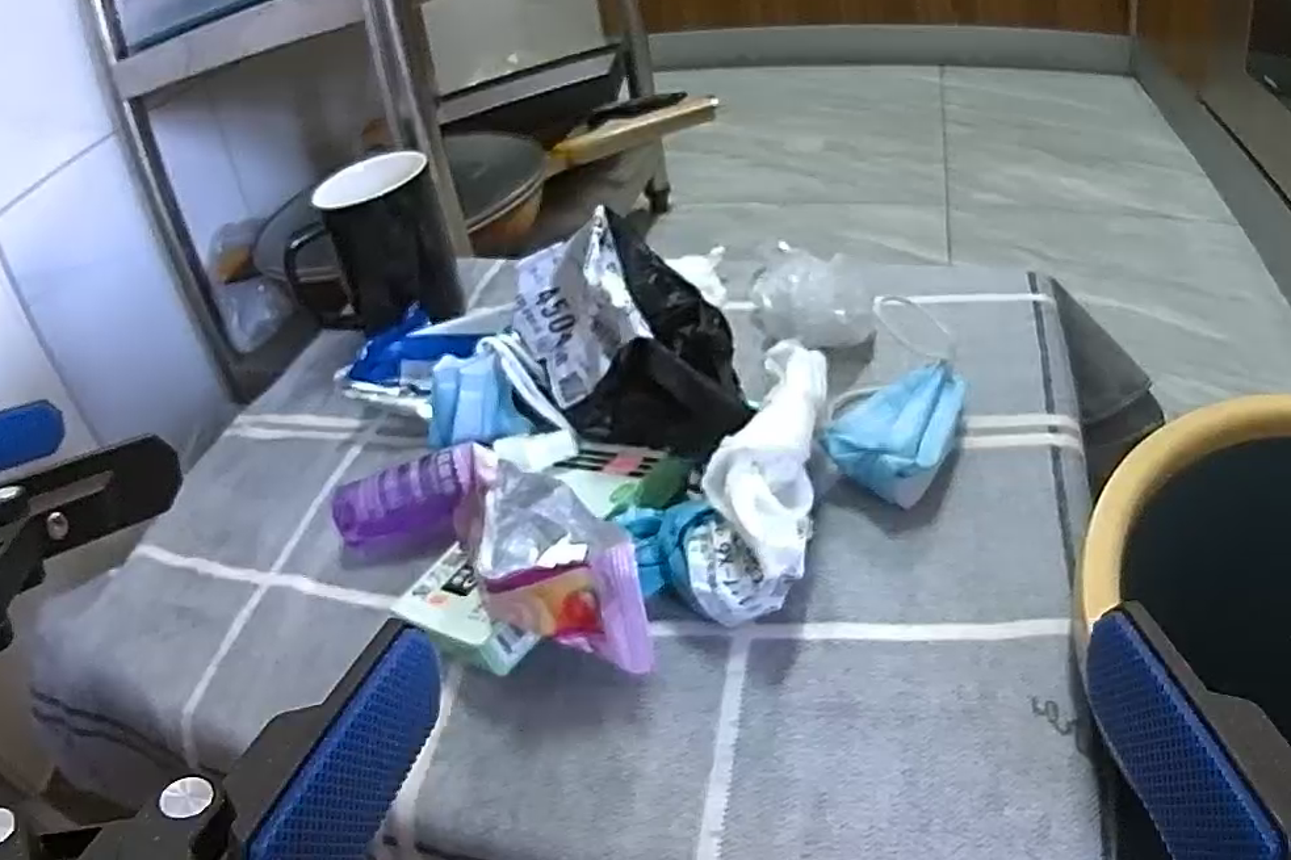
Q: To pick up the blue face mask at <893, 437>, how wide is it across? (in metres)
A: 0.048 metres
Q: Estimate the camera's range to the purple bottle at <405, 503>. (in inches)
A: 13.9 inches
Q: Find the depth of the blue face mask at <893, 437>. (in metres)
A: 0.356 metres
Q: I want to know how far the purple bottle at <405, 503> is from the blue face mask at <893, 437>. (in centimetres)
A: 22.9 centimetres
